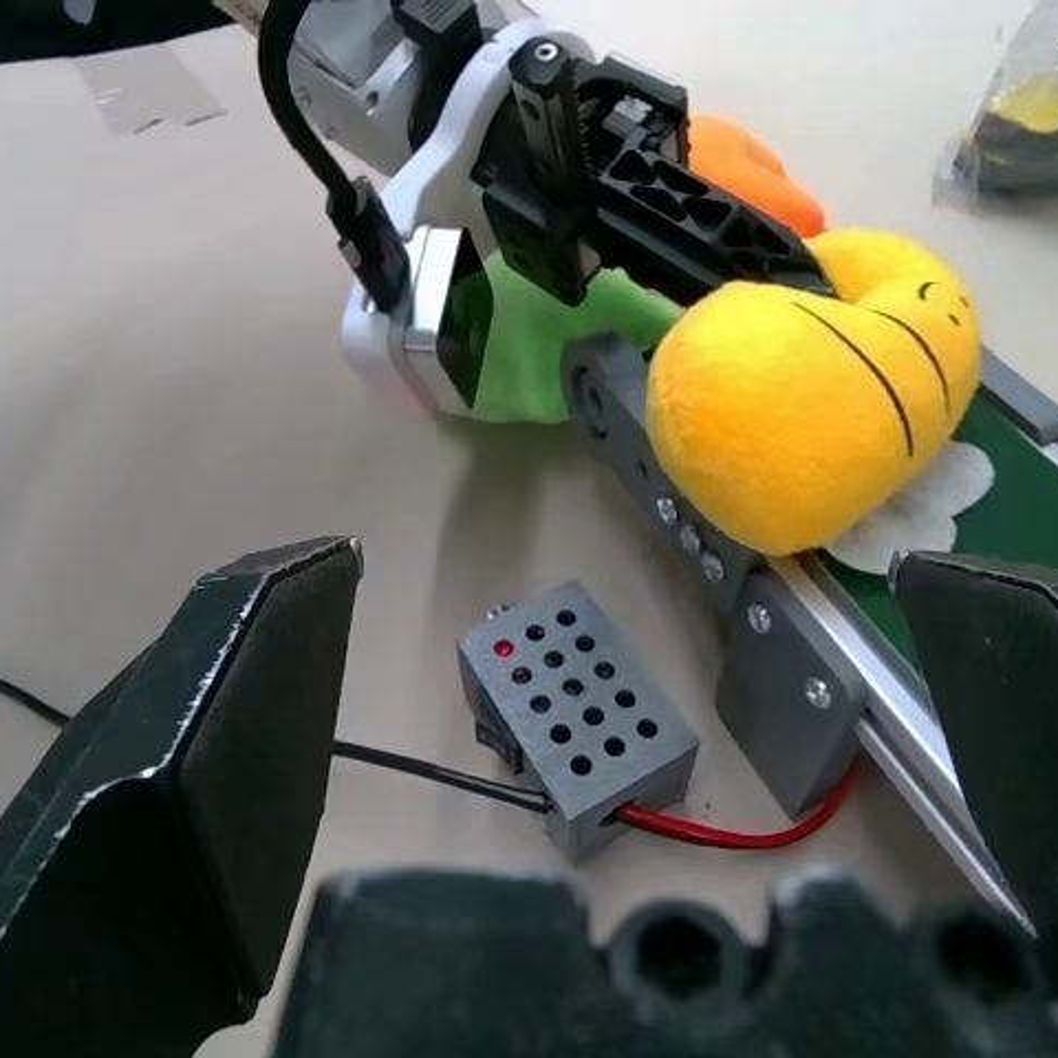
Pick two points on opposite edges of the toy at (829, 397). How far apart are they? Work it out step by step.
True size ~ 6.0 cm
Endpoints: (743, 282), (899, 490)
Size in the image = sqrt((899 - 743)**2 + (490 - 282)**2) = 260 px
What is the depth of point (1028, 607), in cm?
7.6
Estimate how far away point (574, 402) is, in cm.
27.3
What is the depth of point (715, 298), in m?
0.199
